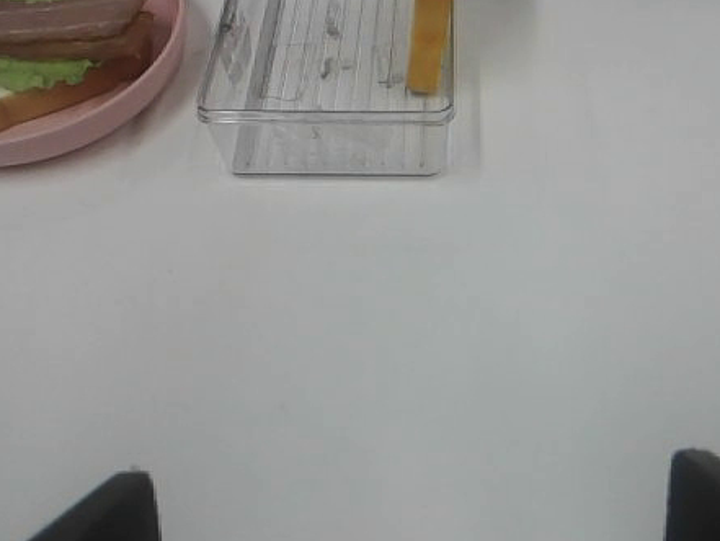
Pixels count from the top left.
So that the arms' paths don't cross, which object should the left-hand arm in the image handle, the cheese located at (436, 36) or the sandwich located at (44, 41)?
The sandwich
To move the sandwich farther from the middle of the picture, which way would it have to go, left or right?
Left
